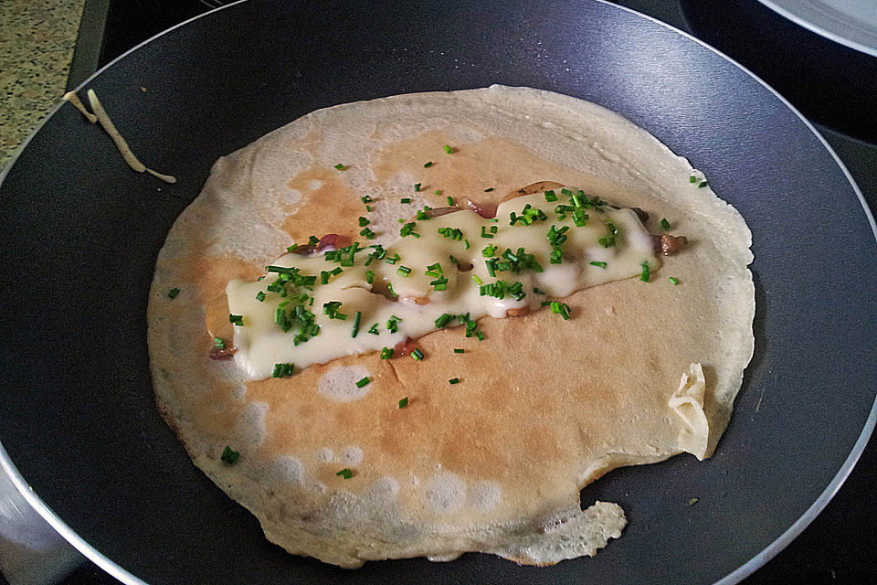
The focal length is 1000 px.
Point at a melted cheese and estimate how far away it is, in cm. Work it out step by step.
Location: (419, 288)
Endpoints: (237, 332), (642, 229)
Apparent size = √((642 - 237)² + (332 - 229)²) = 418 px
True size ≈ 14.3 cm
Distance = focal length · true size / apparent size = 1000 · 14.3 / 418 = 34.2 cm
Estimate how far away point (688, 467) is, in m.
0.314
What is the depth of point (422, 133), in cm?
40.0
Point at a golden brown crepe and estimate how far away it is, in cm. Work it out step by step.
Location: (510, 378)
Endpoints: (153, 365), (752, 310)
Apparent size = √((752 - 153)² + (365 - 310)²) = 602 px
True size ≈ 20.0 cm
Distance = focal length · true size / apparent size = 1000 · 20.0 / 602 = 33.2 cm
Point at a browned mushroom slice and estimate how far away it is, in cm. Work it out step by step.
Location: (533, 189)
Endpoints: (502, 197), (562, 183)
Apparent size = √((562 - 502)² + (197 - 183)²) = 62 px
True size ≈ 2.3 cm
Distance = focal length · true size / apparent size = 1000 · 2.3 / 62 = 37.1 cm
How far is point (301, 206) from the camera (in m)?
0.375
